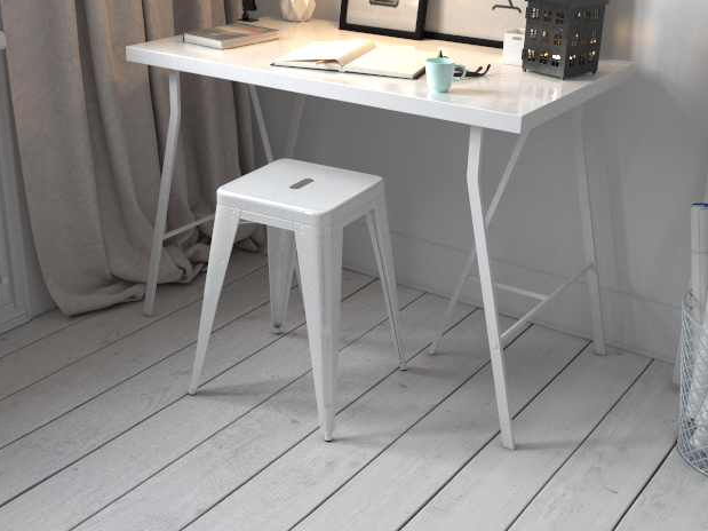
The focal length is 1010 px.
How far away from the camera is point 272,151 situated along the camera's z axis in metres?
3.28

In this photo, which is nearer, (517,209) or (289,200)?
(289,200)

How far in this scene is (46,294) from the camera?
288 centimetres

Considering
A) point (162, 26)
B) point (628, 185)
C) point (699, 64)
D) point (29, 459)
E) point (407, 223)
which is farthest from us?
point (407, 223)

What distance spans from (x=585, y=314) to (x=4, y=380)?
1.56 metres

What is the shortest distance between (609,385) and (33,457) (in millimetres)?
1417

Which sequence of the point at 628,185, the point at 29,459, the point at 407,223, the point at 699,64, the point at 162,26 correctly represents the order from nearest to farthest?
1. the point at 29,459
2. the point at 699,64
3. the point at 628,185
4. the point at 162,26
5. the point at 407,223

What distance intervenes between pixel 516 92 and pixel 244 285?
1221mm

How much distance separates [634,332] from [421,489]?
906mm

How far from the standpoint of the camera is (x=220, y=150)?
3046mm

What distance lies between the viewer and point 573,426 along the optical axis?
2.42 meters

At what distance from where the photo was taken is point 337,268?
7.40 ft

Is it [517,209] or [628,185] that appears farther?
[517,209]

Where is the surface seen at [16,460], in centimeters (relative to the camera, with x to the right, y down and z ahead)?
(-74, 43, 221)

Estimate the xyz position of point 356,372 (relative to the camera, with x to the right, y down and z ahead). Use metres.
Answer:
(0.01, 0.28, 2.62)

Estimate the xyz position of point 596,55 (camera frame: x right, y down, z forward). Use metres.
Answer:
(0.55, -0.48, 2.35)

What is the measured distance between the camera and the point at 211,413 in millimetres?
2415

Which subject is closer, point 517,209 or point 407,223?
point 517,209

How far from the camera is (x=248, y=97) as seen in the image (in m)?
3.13

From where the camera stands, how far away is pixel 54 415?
2.38 metres

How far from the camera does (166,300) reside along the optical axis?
2986 millimetres

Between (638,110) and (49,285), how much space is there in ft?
5.37

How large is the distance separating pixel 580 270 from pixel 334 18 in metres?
1.04
